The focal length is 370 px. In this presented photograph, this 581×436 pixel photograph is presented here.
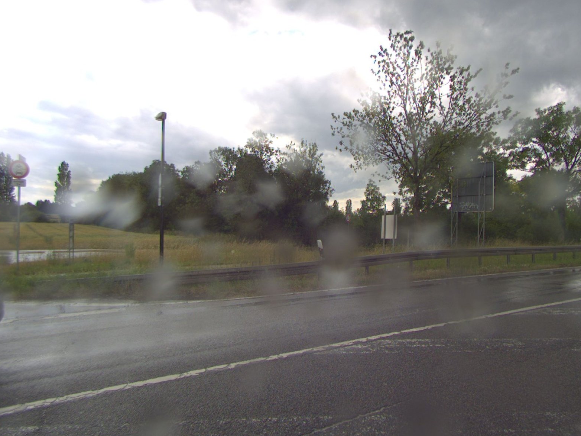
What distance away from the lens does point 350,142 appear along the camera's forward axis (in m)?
22.8

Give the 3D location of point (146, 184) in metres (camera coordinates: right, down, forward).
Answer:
(-22.60, -5.00, 56.99)

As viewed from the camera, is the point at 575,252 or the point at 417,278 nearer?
the point at 417,278

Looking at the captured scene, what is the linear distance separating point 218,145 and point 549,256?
37170 mm

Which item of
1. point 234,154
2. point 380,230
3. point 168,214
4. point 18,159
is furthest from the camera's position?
point 168,214

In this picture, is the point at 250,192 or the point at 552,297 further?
the point at 250,192

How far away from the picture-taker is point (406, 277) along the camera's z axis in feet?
34.2

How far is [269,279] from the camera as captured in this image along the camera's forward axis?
359 inches

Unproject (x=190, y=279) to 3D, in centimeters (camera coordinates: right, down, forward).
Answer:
(-240, 141, 872)

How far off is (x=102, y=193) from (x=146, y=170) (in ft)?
76.1

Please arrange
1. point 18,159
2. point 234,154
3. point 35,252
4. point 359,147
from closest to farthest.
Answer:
1. point 35,252
2. point 18,159
3. point 359,147
4. point 234,154

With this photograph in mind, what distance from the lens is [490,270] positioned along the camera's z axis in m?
12.4

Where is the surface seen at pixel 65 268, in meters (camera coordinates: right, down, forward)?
(-2.22, 0.47, 3.57)

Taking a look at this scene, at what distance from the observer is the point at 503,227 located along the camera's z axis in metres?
53.4

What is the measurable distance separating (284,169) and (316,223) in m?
6.11

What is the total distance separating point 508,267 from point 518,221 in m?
47.3

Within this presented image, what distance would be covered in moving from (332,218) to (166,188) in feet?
102

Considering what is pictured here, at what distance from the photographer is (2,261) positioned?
3377mm

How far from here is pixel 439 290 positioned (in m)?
8.31

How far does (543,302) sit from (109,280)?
29.6 feet

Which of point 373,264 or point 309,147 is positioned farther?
point 309,147

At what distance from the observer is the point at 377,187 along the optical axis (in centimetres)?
3998

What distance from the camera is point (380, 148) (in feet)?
76.0
